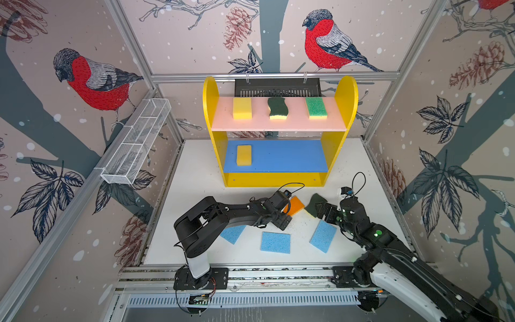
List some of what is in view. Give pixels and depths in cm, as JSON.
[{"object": "yellow orange-tinted sponge", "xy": [243, 152], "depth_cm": 94.6}]
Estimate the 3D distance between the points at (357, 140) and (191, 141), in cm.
106.1
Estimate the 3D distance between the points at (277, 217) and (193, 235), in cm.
40.6
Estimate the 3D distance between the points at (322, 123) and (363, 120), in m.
0.604
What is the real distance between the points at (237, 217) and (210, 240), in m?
0.095
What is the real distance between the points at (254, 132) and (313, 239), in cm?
71.0
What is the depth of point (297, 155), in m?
0.958
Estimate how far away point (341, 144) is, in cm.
76.0
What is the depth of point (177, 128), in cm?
121.0
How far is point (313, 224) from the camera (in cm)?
88.2
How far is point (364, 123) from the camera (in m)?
1.203
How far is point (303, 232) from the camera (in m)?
0.863
